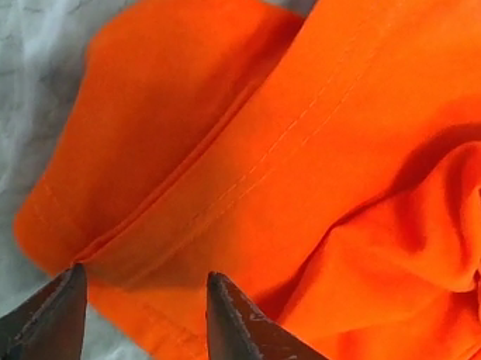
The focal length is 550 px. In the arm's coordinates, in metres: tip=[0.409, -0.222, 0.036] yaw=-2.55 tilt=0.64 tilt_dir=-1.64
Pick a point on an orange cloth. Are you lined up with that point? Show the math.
Orange cloth: at (391, 161)
Where the gripper would land if it went straight down: (138, 274)
Gap right in the image ~ 0.071 m
Gap up in the image ~ 0.030 m
Image right, in the arm's axes = (cos(yaw), sin(yaw)) = (cos(-2.55), sin(-2.55)) = (-0.830, -0.558)
Image up, in the arm's axes = (-sin(yaw), cos(yaw)) = (0.558, -0.830)
Move = gap right * image right + gap up * image up = 0.071 * (-0.830, -0.558) + 0.030 * (0.558, -0.830) = (-0.042, -0.065) m
Goal = tip + move = (0.409, -0.222) + (-0.042, -0.065) = (0.367, -0.287) m
Length of the move = sqrt((-0.042)**2 + (-0.065)**2) = 0.077 m
Lined up (within 0.02 m)? 0.077 >= 0.02, so no
